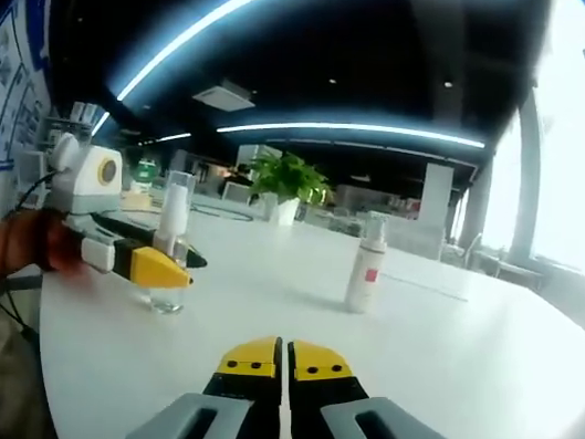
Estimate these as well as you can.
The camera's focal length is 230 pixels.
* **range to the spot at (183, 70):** 112.3 in.
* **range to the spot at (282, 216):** 40.1 in.
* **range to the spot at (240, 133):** 189.0 in.
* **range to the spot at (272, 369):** 2.8 in.
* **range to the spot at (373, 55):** 80.3 in.
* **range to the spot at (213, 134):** 185.9 in.
